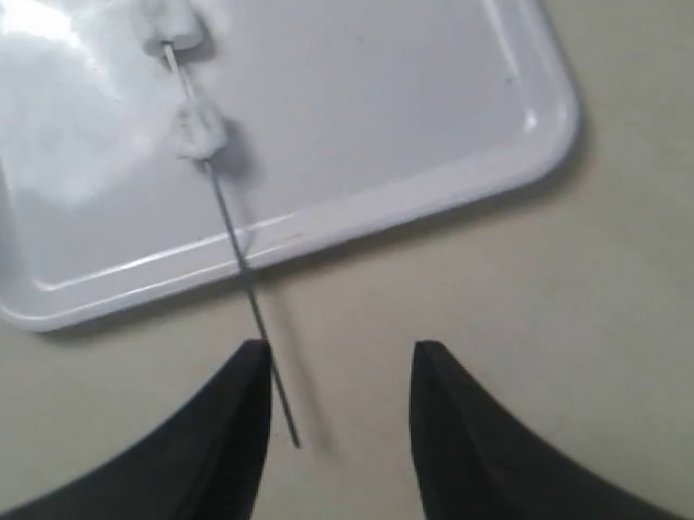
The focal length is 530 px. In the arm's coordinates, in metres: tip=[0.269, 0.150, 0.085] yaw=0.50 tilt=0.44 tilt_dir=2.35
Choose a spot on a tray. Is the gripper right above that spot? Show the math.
Tray: pixel (380, 114)
Where the gripper would land: (370, 333)
Offset right in the image ≈ 0.003 m
Offset up in the image ≈ 0.093 m
Image right, in the arm's axes = (cos(yaw), sin(yaw)) = (cos(0.50), sin(0.50)) = (0.878, 0.479)
Image up, in the arm's axes = (-sin(yaw), cos(yaw)) = (-0.479, 0.878)
Move = offset right · image right + offset up · image up = 0.003 · (0.878, 0.479) + 0.093 · (-0.479, 0.878) = (-0.042, 0.083) m
Goal = tip + move = (0.269, 0.150) + (-0.042, 0.083) = (0.227, 0.233) m
Distance to move = √((-0.042)² + 0.083²) = 0.093 m
Lined up (within 0.02 m)? 0.093 ≥ 0.02, so no
